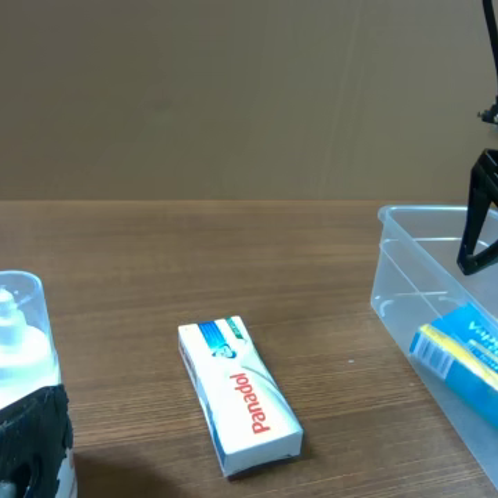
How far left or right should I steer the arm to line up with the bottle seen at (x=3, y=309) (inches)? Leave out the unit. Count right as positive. -4.6
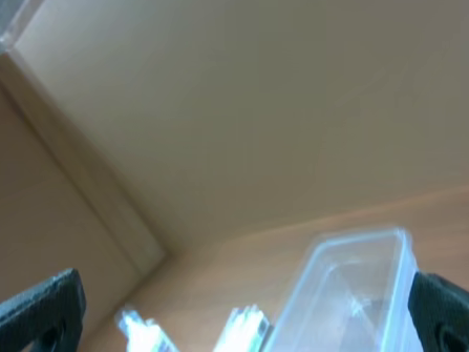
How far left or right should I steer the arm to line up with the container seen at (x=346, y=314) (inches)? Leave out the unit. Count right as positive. +4.7
